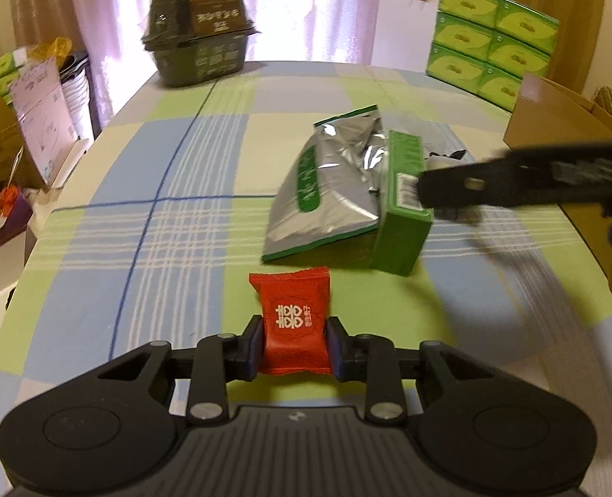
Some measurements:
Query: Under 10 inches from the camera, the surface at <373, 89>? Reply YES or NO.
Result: NO
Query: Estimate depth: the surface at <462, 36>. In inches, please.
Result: 18.7 inches
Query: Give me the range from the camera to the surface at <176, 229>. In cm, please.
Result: 22.9 centimetres
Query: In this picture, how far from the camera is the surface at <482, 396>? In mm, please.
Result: 59 millimetres
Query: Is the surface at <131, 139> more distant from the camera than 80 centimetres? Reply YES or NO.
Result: NO
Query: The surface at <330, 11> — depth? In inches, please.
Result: 43.4 inches
